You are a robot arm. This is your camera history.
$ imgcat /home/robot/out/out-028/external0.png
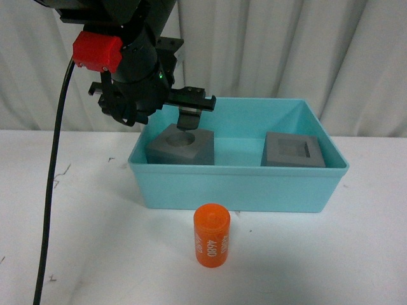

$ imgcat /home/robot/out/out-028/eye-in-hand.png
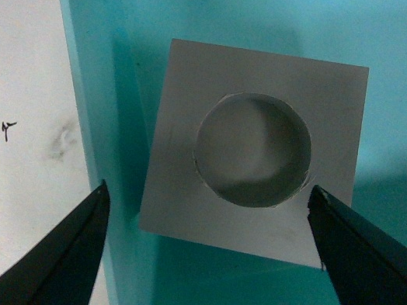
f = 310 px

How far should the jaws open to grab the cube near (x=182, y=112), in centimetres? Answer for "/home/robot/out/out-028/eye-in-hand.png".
That'd be about 8.6 cm.
